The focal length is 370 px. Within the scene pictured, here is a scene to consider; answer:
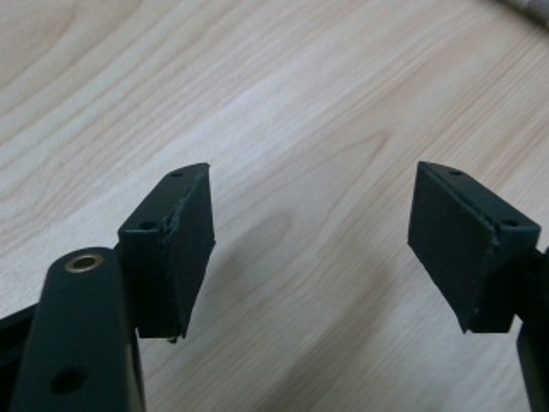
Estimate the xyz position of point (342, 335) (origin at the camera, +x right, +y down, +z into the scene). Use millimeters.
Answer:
(20, 38, 109)

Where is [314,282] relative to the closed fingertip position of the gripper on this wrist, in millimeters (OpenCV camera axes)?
(3, 28, 7)

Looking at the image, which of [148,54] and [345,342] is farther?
[148,54]

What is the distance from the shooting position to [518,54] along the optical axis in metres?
0.156

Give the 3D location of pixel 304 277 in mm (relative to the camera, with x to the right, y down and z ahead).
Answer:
(9, 22, 115)

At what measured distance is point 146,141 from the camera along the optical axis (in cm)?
13.3

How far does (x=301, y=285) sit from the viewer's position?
0.114 metres

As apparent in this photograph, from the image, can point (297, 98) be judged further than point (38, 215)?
Yes

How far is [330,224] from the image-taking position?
12.3 cm

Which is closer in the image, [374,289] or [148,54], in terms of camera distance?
[374,289]

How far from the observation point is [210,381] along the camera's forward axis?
0.103 metres

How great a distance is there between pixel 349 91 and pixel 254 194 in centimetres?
5.8

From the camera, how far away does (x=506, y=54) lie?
15.6 cm

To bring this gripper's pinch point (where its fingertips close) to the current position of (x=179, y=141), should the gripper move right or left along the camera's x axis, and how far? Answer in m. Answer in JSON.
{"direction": "left", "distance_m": 0.043}

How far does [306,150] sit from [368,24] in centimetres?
7.2

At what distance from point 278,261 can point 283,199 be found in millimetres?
21

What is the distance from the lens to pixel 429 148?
5.35 inches

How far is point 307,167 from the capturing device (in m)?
0.131

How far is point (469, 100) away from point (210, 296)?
0.407 feet

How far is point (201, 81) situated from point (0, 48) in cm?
7.8

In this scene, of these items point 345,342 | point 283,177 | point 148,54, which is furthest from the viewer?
point 148,54

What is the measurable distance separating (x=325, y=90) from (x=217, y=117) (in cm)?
4.4

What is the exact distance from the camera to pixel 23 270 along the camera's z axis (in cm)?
11.3

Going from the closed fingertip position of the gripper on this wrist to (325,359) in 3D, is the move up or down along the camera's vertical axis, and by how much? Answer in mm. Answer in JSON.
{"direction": "down", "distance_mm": 49}

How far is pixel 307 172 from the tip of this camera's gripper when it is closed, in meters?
0.024

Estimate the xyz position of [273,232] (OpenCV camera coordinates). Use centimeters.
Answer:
(0.0, 0.9, 12.1)

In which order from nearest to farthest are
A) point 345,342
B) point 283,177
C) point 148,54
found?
1. point 345,342
2. point 283,177
3. point 148,54
